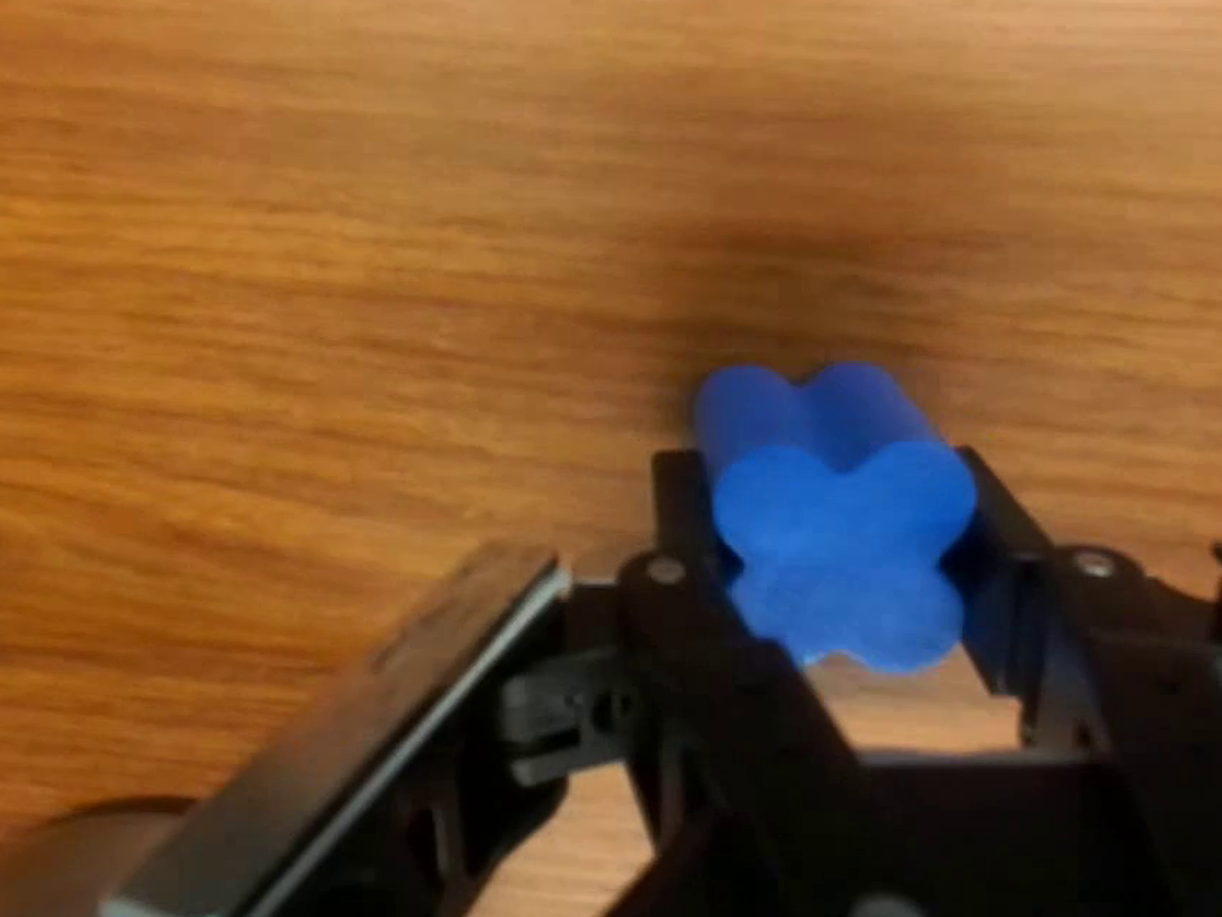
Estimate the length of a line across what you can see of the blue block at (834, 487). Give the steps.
True size ≈ 4.6 cm
Opposite edges: (831, 367), (839, 652)
Size in the image = √((839 − 831)² + (652 − 367)²) = 285 px
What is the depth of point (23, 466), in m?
0.204
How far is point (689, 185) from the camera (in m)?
0.183
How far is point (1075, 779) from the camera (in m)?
0.094
